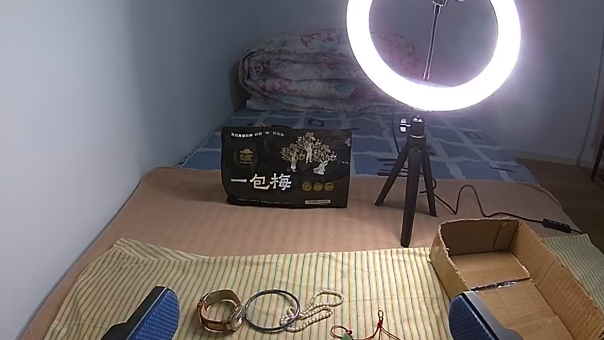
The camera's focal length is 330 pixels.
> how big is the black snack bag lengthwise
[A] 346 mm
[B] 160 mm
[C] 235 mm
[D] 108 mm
[C] 235 mm
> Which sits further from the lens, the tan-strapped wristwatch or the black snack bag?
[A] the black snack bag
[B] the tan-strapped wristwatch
[A] the black snack bag
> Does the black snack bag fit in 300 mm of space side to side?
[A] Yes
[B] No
[A] Yes
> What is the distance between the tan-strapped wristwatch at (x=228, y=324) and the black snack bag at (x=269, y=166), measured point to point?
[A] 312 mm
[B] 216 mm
[A] 312 mm
